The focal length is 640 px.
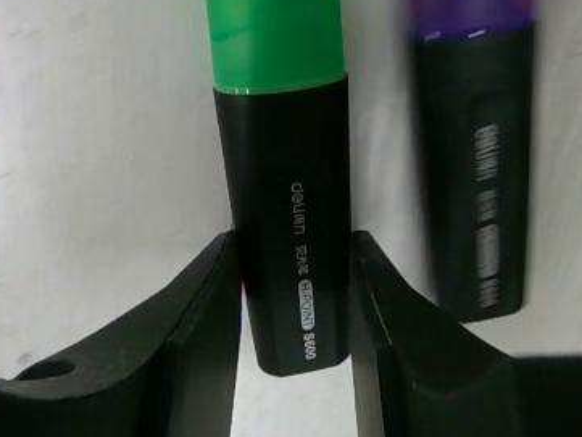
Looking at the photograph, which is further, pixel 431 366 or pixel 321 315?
pixel 321 315

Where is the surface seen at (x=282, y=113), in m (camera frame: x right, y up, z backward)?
(-0.001, 0.020, -0.123)

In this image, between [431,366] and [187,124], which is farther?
[187,124]

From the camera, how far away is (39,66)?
0.131 metres

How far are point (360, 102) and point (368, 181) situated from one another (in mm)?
20

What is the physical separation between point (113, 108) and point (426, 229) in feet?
0.244

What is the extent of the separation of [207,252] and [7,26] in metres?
0.061

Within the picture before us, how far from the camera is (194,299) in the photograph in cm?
10.4

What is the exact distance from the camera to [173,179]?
14.5 cm

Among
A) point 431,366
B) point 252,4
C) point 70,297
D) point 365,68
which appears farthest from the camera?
point 70,297

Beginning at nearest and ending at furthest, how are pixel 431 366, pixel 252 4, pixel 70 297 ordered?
pixel 431 366
pixel 252 4
pixel 70 297

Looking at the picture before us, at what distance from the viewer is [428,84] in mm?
126

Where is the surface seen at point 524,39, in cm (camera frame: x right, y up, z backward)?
(4.6, 3.5, -12.1)

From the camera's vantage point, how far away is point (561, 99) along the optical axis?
0.143 meters

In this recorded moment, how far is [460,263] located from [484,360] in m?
0.072

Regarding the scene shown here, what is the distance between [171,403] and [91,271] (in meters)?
0.086

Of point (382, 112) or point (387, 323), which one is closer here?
point (387, 323)

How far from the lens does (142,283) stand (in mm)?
157

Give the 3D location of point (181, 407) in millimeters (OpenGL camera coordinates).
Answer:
(-13, -23, -80)

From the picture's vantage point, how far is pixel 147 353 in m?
0.082

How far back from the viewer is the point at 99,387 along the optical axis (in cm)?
6.8

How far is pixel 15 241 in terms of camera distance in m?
0.149
